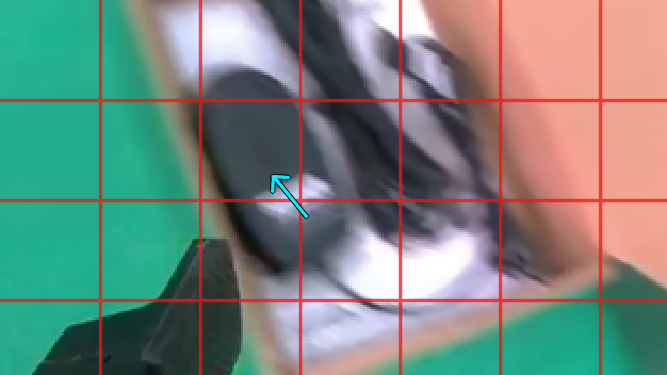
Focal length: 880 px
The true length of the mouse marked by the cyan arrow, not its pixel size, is 10.7cm.
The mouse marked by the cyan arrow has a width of 5.6cm.
